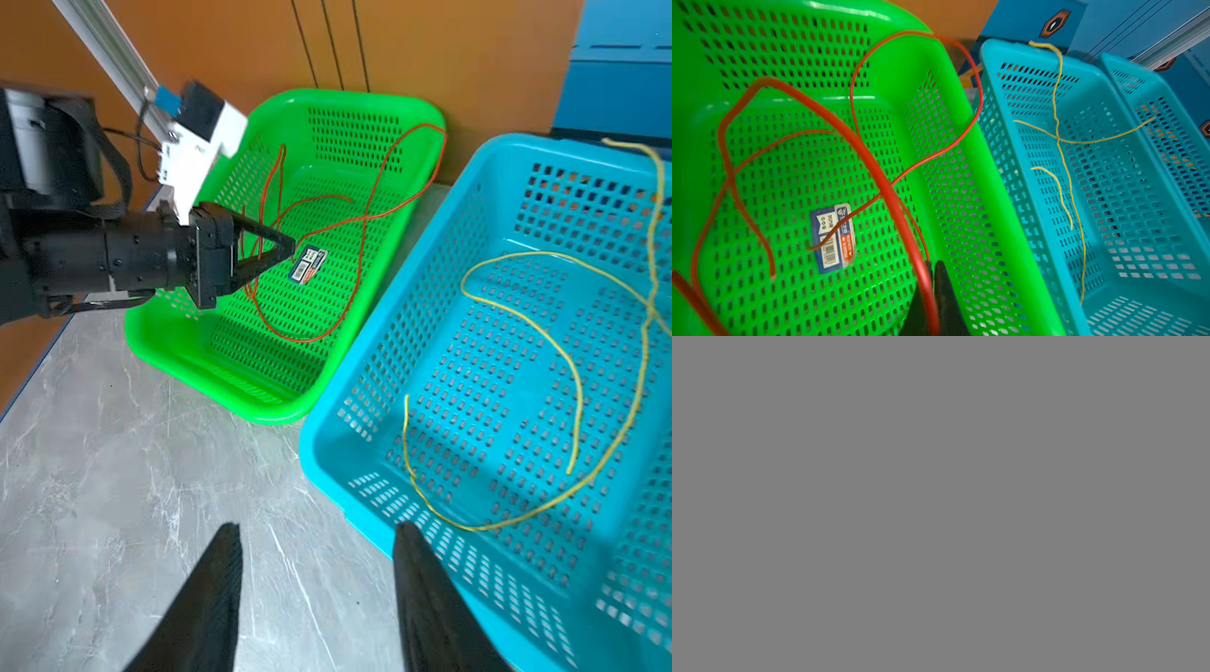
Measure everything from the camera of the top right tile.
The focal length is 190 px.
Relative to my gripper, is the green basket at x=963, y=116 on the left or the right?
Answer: right
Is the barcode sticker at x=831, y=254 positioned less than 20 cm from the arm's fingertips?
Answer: yes
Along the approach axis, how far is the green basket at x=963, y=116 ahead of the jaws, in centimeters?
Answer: 11 cm
